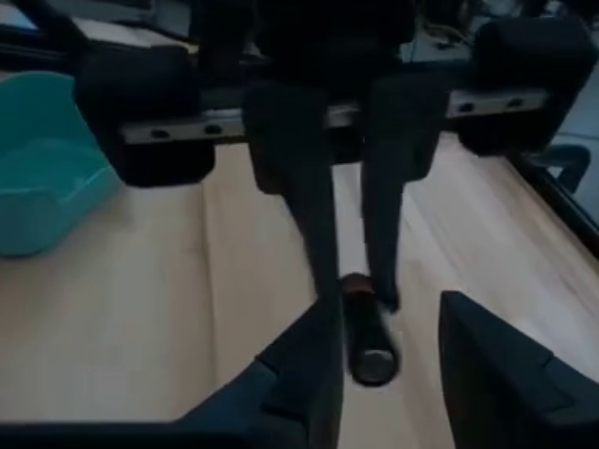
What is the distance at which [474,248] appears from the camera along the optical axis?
46.2 centimetres

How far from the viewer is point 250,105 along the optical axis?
0.179 meters

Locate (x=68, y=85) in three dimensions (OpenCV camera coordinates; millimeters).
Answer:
(-183, -111, 417)

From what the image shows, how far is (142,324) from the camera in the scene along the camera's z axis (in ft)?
1.039

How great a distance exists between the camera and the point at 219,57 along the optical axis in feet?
1.833

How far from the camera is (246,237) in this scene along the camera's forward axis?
1.318ft

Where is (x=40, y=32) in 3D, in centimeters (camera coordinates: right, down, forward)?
(-27.5, -20.5, 55.8)

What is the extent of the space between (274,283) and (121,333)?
0.109 meters

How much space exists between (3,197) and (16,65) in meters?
0.294

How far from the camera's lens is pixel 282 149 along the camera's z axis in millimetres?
182

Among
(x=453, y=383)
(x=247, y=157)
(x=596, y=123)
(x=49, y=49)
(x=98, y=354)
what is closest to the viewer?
(x=453, y=383)

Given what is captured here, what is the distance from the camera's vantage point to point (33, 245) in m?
0.331

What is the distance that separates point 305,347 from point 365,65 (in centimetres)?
13.8

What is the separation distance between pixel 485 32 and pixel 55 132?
362 mm

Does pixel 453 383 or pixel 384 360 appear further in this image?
pixel 384 360

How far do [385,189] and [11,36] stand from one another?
521 mm

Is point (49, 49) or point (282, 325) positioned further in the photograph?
point (49, 49)

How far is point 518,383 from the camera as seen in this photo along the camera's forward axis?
0.211ft

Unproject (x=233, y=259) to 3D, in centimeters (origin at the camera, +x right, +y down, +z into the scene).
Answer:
(-4.8, 2.6, 37.9)

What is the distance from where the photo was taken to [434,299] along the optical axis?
39.5 centimetres

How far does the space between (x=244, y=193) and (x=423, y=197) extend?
0.613 ft

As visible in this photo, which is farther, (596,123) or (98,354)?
(596,123)

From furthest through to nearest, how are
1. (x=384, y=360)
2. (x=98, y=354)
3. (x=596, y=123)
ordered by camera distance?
(x=596, y=123)
(x=98, y=354)
(x=384, y=360)
